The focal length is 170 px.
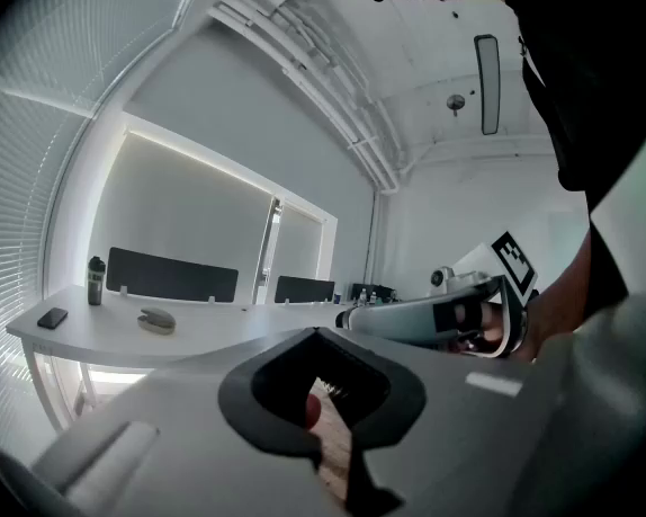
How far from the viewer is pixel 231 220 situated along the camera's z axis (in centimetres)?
130.4

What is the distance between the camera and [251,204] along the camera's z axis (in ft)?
4.738

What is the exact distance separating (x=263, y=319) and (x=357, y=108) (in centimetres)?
284.1

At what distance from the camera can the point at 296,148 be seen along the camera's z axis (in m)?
1.673

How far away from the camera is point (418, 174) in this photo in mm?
3321

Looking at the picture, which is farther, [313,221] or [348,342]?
[313,221]

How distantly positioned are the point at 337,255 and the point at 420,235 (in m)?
1.944

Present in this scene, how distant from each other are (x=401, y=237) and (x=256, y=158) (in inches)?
119.78

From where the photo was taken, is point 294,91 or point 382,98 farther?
point 382,98

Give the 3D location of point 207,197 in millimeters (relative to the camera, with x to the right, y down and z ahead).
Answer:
(-904, -468, 1123)

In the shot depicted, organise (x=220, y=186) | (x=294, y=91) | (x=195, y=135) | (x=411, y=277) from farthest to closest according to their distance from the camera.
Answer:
(x=411, y=277), (x=294, y=91), (x=220, y=186), (x=195, y=135)

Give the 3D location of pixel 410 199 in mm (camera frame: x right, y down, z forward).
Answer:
(1916, -1260, 3360)

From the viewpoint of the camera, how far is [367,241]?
3.228 meters

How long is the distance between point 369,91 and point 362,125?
639 mm

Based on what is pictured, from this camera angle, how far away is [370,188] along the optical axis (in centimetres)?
330.6

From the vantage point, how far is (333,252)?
2.259 m

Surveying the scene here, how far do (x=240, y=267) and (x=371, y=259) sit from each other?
2520 mm

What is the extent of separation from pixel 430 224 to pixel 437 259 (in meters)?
0.716

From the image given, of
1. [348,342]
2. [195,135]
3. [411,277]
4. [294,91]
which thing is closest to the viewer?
[348,342]

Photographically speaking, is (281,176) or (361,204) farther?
(361,204)

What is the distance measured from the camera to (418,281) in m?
2.967

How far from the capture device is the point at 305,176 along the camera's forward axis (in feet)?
5.944

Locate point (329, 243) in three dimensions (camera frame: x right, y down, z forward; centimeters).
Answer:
(8.4, -20.0, 230.1)
